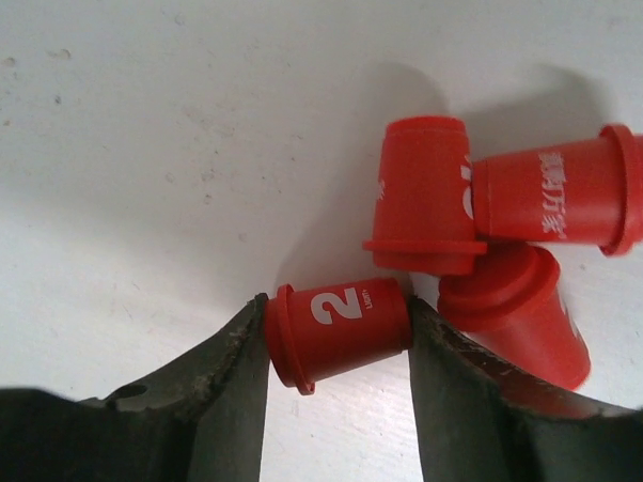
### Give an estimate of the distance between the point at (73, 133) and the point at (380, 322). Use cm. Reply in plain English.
Straight-line distance, the point at (73, 133) to the point at (380, 322): 13.5 centimeters.

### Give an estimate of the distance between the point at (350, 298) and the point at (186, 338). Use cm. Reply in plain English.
Straight-line distance, the point at (350, 298) to the point at (186, 338): 7.6 centimeters.

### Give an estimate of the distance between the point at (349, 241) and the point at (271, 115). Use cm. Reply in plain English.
Straight-line distance, the point at (349, 241) to the point at (271, 115): 5.1 centimeters.

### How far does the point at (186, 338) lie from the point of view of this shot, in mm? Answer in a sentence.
The distance from the camera to the point at (186, 338) is 166 millimeters.

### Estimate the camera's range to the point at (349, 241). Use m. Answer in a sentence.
The camera sees the point at (349, 241) at a depth of 0.148 meters.

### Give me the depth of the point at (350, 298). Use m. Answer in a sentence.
Measured from the camera, the point at (350, 298) is 0.128 meters away.

